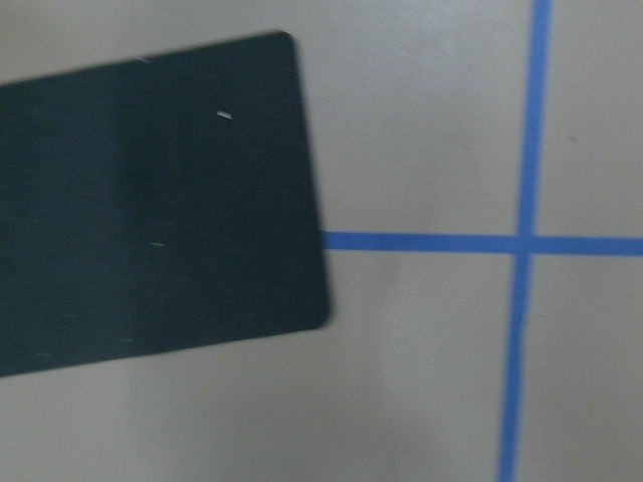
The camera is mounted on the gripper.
Operator: Has the spot at pixel (397, 368) got more than 44 centimetres of space between it and the camera?
Robot: no
Operator: Guess how far the spot at pixel (473, 407) is from the lens. (Unit: cm) Roughly is fine. Digits only.
Robot: 26
Operator: How far does the spot at pixel (298, 22) lie from the point of view of this shot? (Unit: cm) Roughly is fine. Digits only.
Robot: 25
Operator: Say the depth of the spot at pixel (453, 245). (Unit: cm) Roughly is fine. Digits only.
Robot: 25
